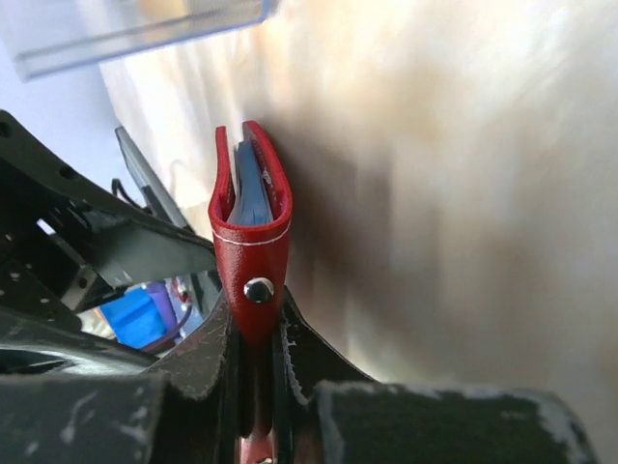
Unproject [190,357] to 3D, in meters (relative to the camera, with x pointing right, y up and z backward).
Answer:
(-0.024, -0.025, -0.081)

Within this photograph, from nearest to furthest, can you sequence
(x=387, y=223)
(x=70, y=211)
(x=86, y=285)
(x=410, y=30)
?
1. (x=410, y=30)
2. (x=387, y=223)
3. (x=70, y=211)
4. (x=86, y=285)

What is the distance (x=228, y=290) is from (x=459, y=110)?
62 mm

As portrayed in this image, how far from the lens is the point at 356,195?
113 millimetres

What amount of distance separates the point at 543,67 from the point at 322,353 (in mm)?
62

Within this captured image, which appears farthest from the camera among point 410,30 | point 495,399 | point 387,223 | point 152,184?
point 152,184

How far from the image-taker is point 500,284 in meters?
0.08

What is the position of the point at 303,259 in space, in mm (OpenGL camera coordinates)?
(-2, -11, -162)

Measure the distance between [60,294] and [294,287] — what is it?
119 mm

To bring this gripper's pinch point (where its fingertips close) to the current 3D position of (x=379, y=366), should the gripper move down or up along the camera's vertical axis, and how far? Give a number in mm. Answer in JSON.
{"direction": "down", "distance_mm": 22}

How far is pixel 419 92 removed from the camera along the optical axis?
0.269 feet

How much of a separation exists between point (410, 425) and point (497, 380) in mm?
70

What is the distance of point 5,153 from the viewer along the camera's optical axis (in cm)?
16.8

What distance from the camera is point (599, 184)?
2.36 inches

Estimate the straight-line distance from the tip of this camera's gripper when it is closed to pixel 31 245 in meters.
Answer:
0.12

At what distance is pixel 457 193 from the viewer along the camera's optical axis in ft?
0.27

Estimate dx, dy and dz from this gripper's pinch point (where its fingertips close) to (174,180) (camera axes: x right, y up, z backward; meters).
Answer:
(-0.100, 0.067, -0.207)

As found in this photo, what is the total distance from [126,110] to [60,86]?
0.21 meters

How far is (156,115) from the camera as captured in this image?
0.32m

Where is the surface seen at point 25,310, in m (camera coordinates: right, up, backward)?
(-0.126, -0.035, -0.173)

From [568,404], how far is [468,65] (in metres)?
0.06

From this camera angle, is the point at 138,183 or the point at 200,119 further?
the point at 138,183

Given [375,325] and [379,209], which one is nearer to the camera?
[379,209]

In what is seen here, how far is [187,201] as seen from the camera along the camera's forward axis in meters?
0.33

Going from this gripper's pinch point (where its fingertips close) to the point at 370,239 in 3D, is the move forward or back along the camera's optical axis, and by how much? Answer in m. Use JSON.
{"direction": "back", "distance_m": 0.033}

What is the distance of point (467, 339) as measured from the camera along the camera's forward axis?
0.10 meters

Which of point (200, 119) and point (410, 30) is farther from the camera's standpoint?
point (200, 119)
